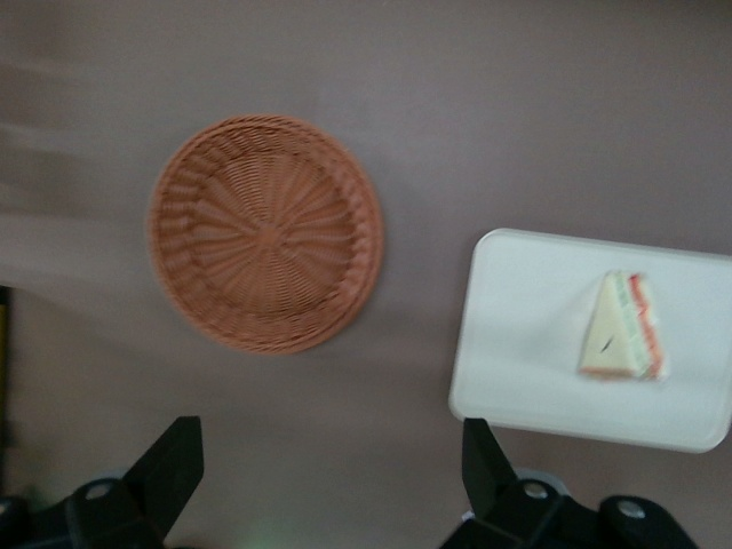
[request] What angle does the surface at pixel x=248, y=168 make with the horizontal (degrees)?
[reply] 1°
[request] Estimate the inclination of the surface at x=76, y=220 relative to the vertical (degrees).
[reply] 90°
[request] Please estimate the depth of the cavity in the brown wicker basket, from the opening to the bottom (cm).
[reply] 4 cm
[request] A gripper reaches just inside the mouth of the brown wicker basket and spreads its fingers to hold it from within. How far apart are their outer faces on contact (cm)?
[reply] 28 cm
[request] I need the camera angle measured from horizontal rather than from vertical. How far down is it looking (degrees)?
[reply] 81°
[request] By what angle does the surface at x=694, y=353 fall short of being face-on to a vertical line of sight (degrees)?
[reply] 0°
